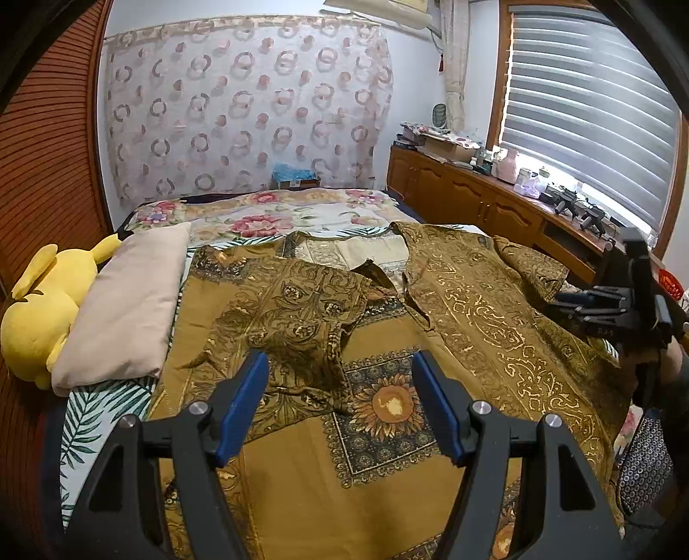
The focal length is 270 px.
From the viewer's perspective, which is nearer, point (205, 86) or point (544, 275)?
point (544, 275)

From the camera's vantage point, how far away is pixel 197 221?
106.1 cm

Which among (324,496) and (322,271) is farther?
(322,271)

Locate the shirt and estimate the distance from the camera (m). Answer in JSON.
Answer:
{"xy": [388, 345], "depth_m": 0.236}

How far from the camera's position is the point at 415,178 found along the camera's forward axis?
193.3 cm

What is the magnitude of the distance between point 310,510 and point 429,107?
2709mm

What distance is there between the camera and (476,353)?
23.4 centimetres

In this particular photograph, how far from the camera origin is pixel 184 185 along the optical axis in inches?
65.02

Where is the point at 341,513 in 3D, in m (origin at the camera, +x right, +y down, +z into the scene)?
(0.000, 0.139, 0.118)

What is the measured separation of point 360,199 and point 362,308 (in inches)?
48.86

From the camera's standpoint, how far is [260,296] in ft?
0.815

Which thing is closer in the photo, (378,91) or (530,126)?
(530,126)

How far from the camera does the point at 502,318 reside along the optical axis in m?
0.272

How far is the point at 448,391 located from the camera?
0.271 feet

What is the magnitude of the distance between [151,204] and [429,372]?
1.447 m

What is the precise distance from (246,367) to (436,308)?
23.5cm

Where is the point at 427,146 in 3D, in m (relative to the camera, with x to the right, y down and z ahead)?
(0.643, -1.050, 1.723)

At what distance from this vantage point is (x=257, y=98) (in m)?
1.496
